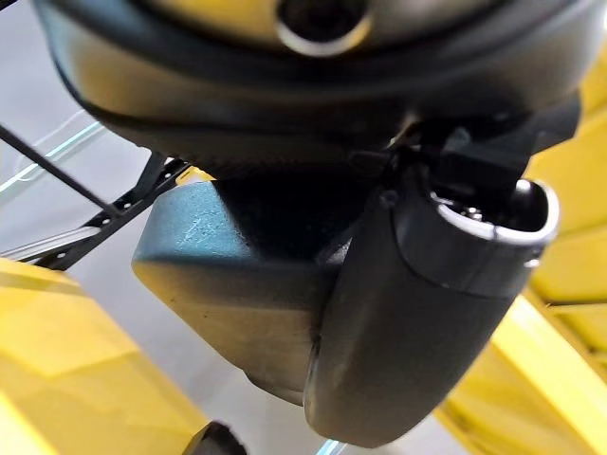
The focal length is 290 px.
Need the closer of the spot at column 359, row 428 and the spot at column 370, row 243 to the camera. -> the spot at column 370, row 243
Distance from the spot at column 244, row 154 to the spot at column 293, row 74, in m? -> ~0.023 meters
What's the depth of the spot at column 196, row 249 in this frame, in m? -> ~0.081 meters
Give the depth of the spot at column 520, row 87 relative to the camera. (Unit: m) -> ~0.046 meters
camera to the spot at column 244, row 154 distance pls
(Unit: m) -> ~0.064 meters
